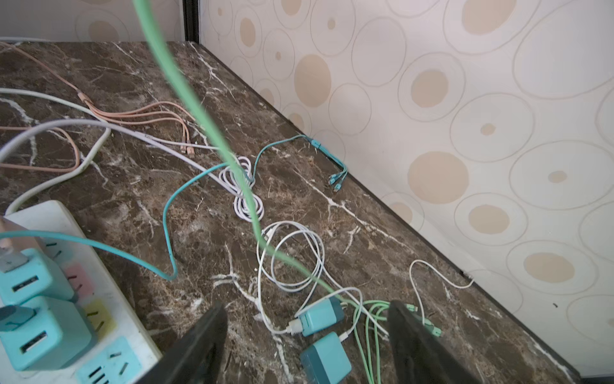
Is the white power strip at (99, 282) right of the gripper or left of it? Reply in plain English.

For alignment with the white power strip at (99, 282), the direction of travel is left.

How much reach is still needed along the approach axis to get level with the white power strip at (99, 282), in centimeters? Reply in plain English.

In the gripper's forward direction, the gap from the tips to the white power strip at (99, 282) measures 8.9 cm.

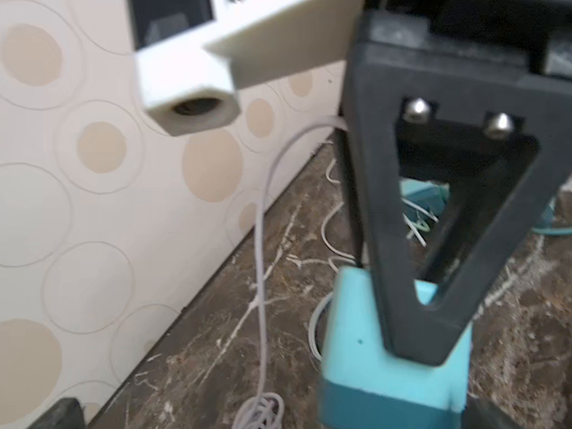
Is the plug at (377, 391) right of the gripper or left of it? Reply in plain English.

For alignment with the plug at (377, 391), the direction of travel is right.

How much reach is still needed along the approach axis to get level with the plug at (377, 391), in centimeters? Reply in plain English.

In the gripper's forward direction, the gap from the tips to the plug at (377, 391) measures 1.2 cm.

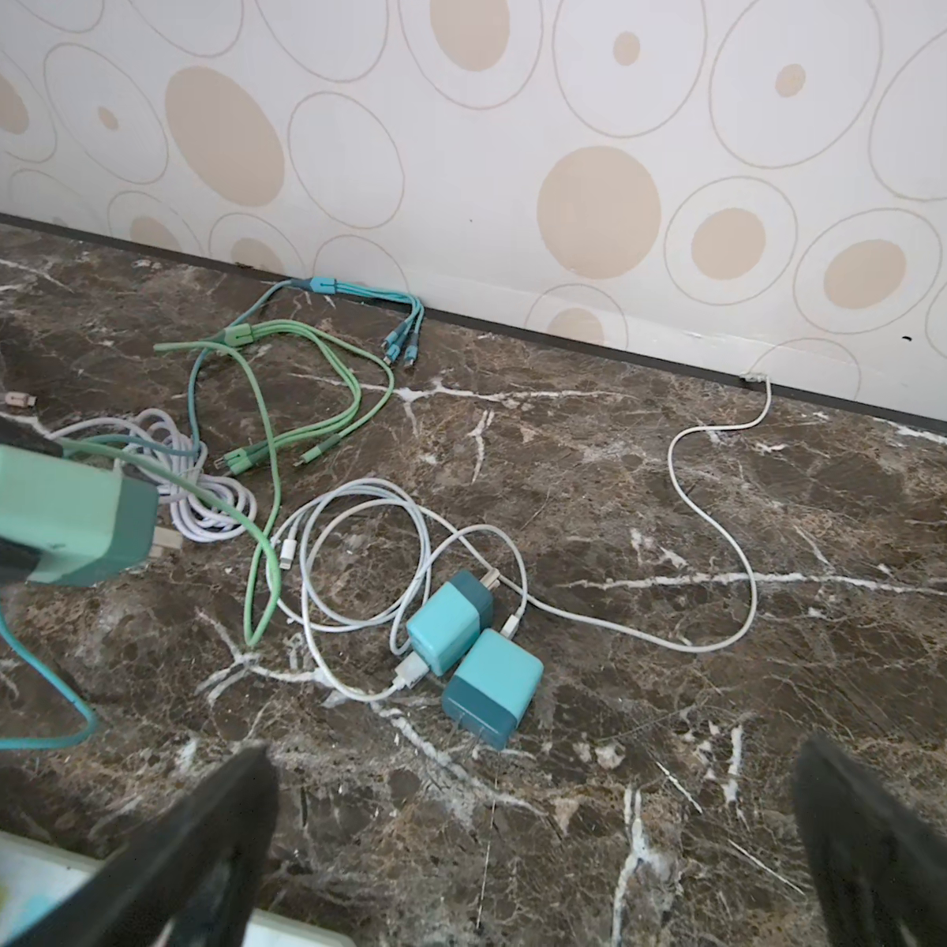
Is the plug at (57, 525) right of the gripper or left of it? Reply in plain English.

For alignment with the plug at (57, 525), the direction of travel is left.

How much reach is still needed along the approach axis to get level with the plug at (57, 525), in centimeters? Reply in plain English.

In the gripper's forward direction, the gap from the tips to the plug at (57, 525) measures 6.9 cm.

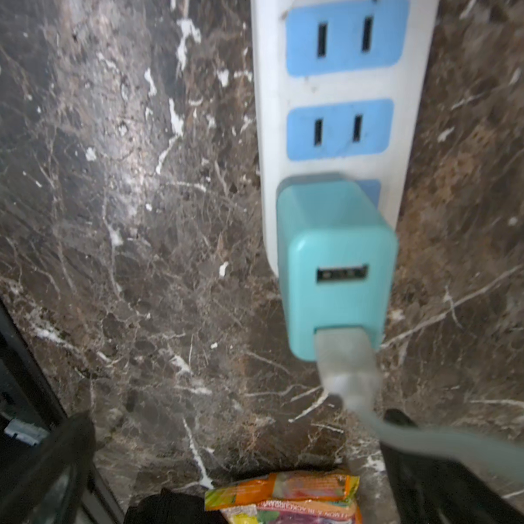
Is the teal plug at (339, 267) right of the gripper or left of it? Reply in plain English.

For alignment with the teal plug at (339, 267), the direction of travel is right.

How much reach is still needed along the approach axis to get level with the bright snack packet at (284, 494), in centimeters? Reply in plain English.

In the gripper's forward direction, the gap from the tips to the bright snack packet at (284, 494) measures 7.1 cm.

